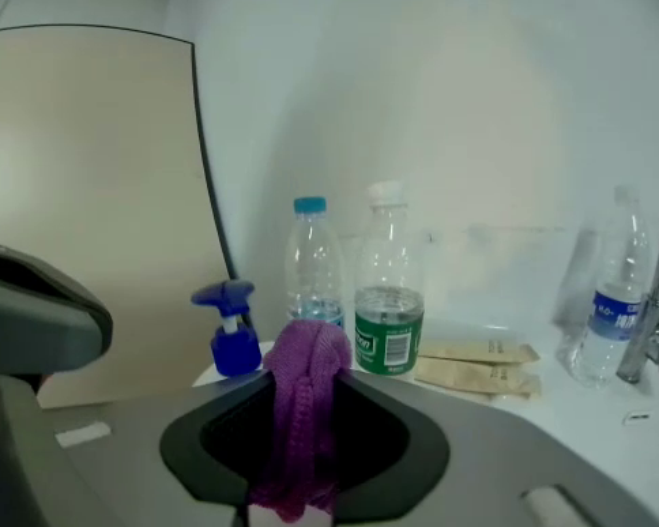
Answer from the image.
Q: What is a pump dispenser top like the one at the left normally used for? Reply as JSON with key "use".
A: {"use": "dispensing liquid such as soap or lotion"}
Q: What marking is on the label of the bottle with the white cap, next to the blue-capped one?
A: It has a black-and-white barcode printed on it.
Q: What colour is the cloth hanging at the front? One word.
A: Purple
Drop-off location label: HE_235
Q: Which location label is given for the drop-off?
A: HE_235
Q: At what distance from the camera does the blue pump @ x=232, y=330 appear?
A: 114 millimeters
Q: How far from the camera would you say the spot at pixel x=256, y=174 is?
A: 451 millimeters
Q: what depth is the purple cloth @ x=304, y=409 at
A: 78 millimeters
